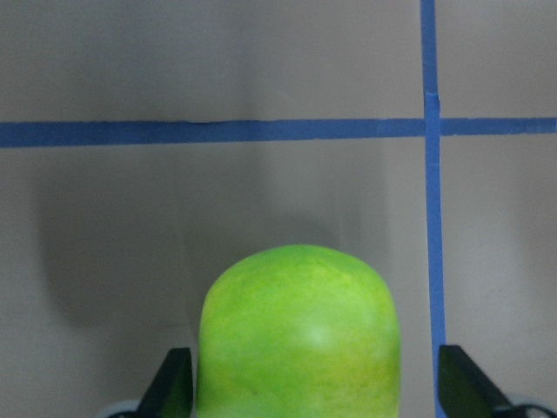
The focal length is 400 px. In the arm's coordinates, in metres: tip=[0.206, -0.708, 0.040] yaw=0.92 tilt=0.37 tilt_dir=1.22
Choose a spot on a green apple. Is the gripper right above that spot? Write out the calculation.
Green apple: at (300, 333)
Spot straight below the gripper: (312, 355)
Error right in the image: about -0.012 m
Error up in the image: about 0.015 m
Image right, in the arm's axes = (cos(yaw), sin(yaw)) = (cos(0.92), sin(0.92)) = (0.606, 0.796)
Image up, in the arm's axes = (-sin(yaw), cos(yaw)) = (-0.796, 0.606)
Move = error right * image right + error up * image up = -0.012 * (0.606, 0.796) + 0.015 * (-0.796, 0.606) = (-0.019, 0.000) m
New position = tip + move = (0.206, -0.708) + (-0.019, 0.000) = (0.187, -0.708) m
Length of the move = sqrt((-0.019)^2 + 0.000^2) = 0.019 m
Lined up (within 0.02 m)? 0.019 < 0.02, so yes
